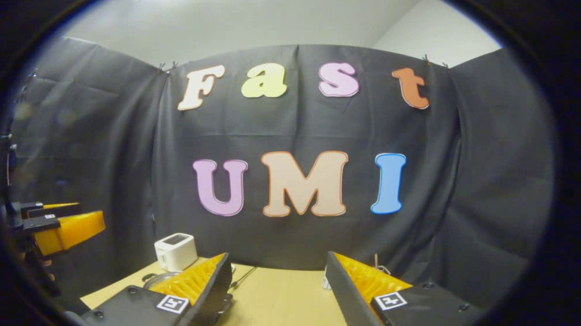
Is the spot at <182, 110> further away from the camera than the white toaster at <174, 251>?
yes
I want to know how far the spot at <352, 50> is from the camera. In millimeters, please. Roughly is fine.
874 millimeters
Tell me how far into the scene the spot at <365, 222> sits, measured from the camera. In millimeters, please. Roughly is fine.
773 millimeters
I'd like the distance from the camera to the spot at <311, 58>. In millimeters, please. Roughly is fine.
882 millimeters
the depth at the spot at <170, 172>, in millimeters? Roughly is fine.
871 millimeters
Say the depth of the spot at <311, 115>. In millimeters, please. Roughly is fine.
837 millimeters
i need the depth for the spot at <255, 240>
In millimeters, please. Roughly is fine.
809 millimeters
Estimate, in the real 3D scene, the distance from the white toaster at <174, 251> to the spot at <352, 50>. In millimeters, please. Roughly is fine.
1504 millimeters
